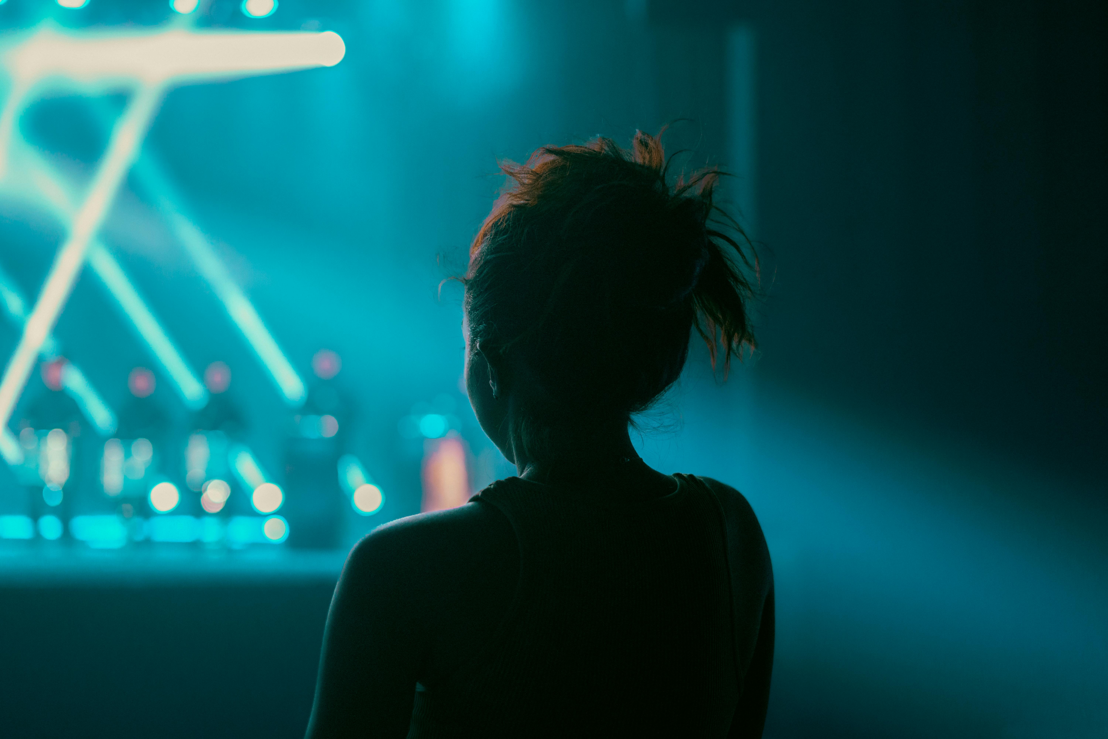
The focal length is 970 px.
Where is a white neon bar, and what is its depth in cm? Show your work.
Position in the image: (120, 289)
Edges: (24, 152), (202, 407)
Apparent span = sqrt((202 - 24)^2 + (407 - 152)^2) = 311 px
Physical span ≈ 117.7 cm
Depth = focal length * physical span / apparent span = 970 * 117.7 / 311 = 367.1 cm
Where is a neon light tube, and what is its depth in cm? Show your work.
Position in the image: (223, 283)
Edges: (138, 158), (302, 402)
Apparent span = sqrt((302 - 138)^2 + (402 - 158)^2) = 294 px
Physical span ≈ 112.4 cm
Depth = focal length * physical span / apparent span = 970 * 112.4 / 294 = 370.8 cm
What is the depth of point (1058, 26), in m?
2.989
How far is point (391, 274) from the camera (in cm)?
373.8
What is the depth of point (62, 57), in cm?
346.0
